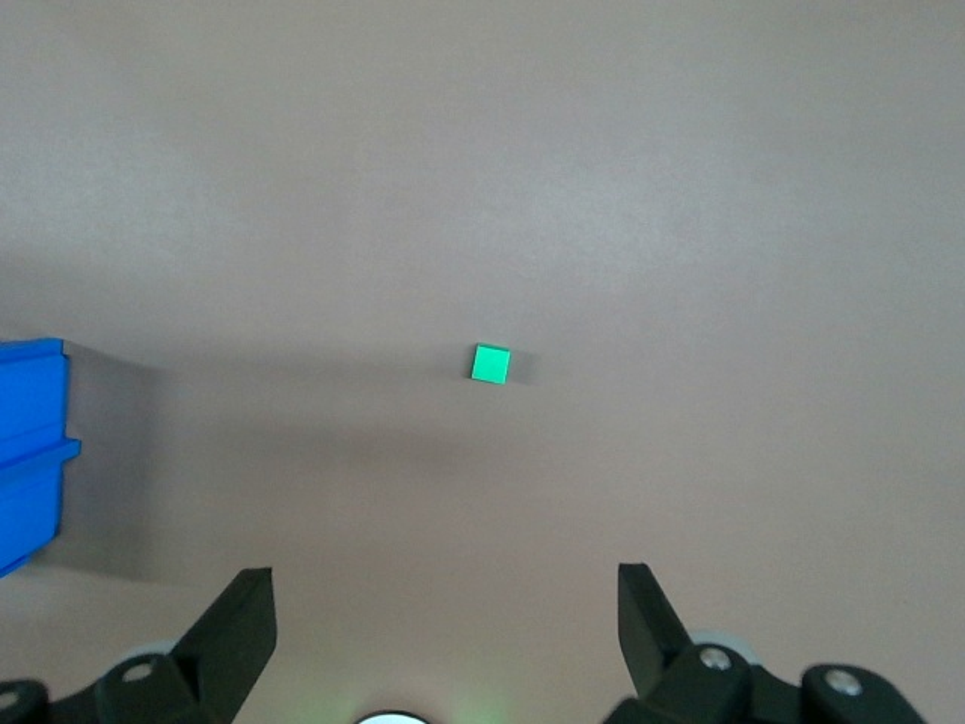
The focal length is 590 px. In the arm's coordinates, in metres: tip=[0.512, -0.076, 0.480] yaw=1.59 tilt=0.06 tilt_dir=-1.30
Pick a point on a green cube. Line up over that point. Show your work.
Green cube: at (490, 365)
Spot straight below the gripper: (496, 365)
Gap right in the picture ≈ -0.005 m
Gap up in the picture ≈ 0.000 m
Picture right, in the arm's axes = (cos(yaw), sin(yaw)) = (cos(1.59), sin(1.59)) = (-0.019, 1.000)
Picture up, in the arm's axes = (-sin(yaw), cos(yaw)) = (-1.000, -0.019)
Move = gap right × picture right + gap up × picture up = -0.005 × (-0.019, 1.000) + 0.000 × (-1.000, -0.019) = (0.000, -0.005) m
New position = tip + move = (0.512, -0.076) + (0.000, -0.005) = (0.512, -0.081) m
Distance to move = √(0.000² + (-0.005)²) = 0.005 m
Lined up already (within 0.02 m)? 0.005 < 0.02, so yes
